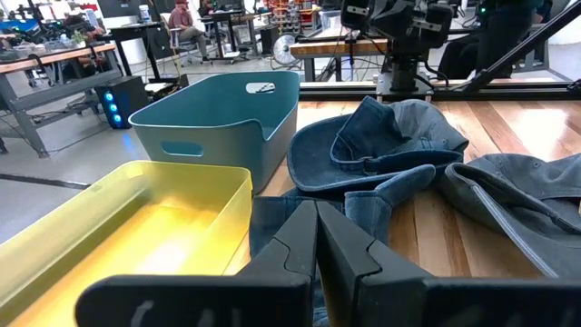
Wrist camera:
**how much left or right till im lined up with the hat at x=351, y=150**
right: 76 millimetres

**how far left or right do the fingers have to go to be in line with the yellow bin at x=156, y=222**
left: 191 millimetres

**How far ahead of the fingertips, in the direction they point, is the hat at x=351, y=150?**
321 millimetres

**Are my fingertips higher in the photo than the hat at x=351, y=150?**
no

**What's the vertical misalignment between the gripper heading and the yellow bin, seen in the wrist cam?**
down: 147 millimetres

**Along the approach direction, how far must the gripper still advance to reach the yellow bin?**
242 millimetres

